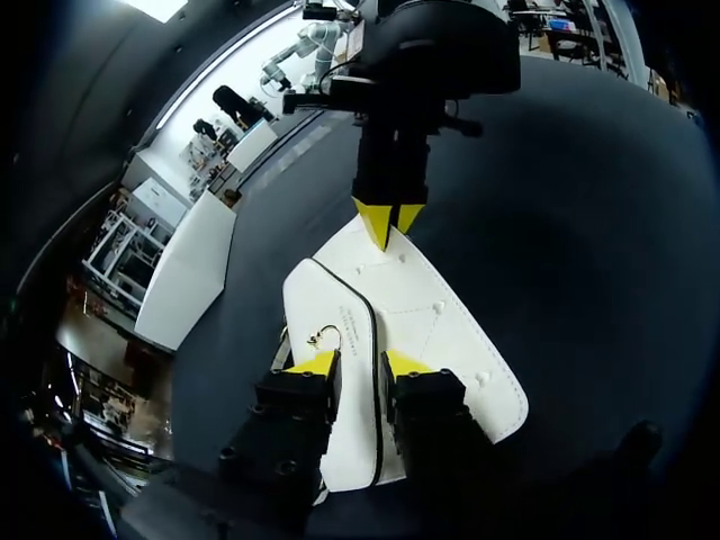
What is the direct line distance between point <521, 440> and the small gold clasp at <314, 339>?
I get 172 millimetres.
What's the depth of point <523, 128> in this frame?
About 232 millimetres.
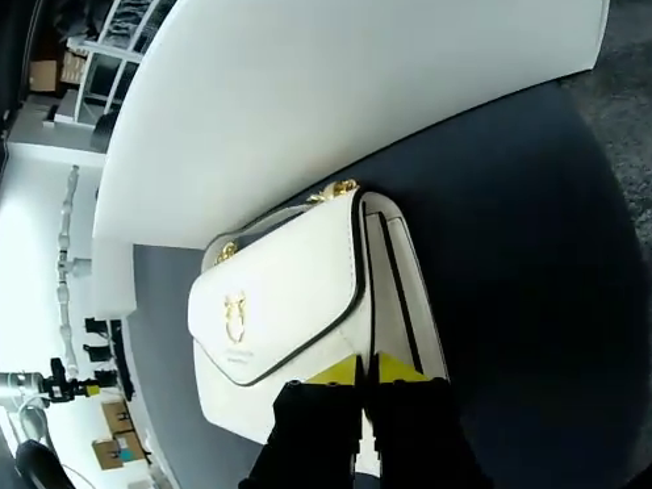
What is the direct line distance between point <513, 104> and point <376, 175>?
I get 98 millimetres.
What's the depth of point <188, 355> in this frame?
About 372 millimetres.
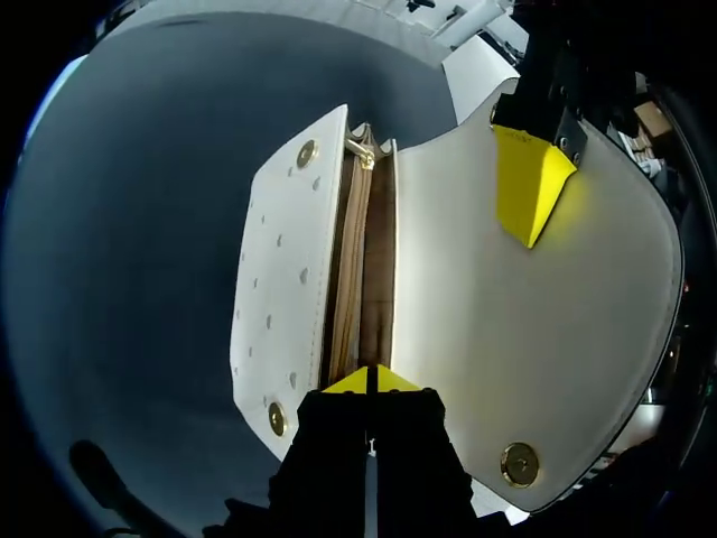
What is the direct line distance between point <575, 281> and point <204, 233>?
I get 264 millimetres.
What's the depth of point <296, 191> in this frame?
About 124 millimetres.
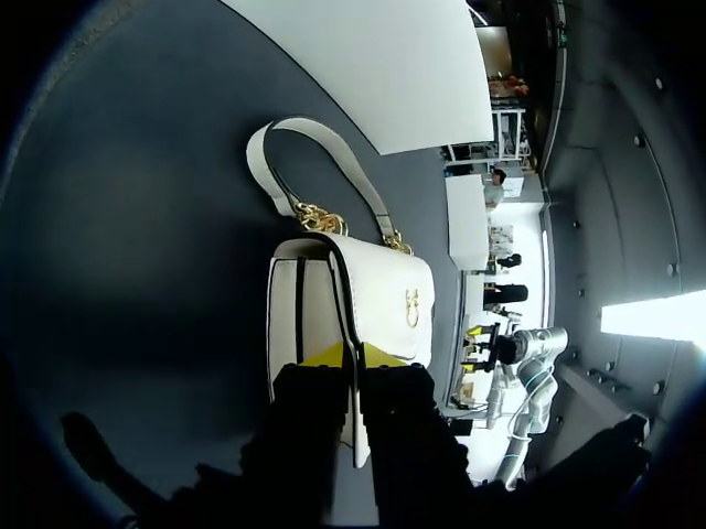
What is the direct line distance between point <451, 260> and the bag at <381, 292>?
I get 831 millimetres.
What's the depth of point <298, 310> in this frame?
About 124 millimetres.
